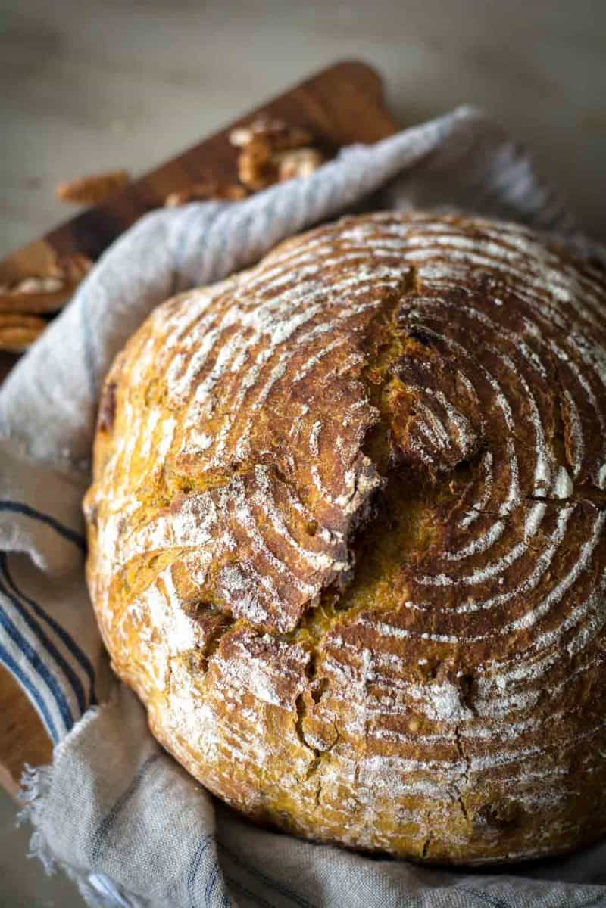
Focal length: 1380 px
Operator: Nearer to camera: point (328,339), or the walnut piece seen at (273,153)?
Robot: point (328,339)
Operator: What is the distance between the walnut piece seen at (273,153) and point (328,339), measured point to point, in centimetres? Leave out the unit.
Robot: 16.3
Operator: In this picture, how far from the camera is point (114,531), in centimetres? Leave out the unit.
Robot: 45.3
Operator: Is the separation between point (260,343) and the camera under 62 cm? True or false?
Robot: true
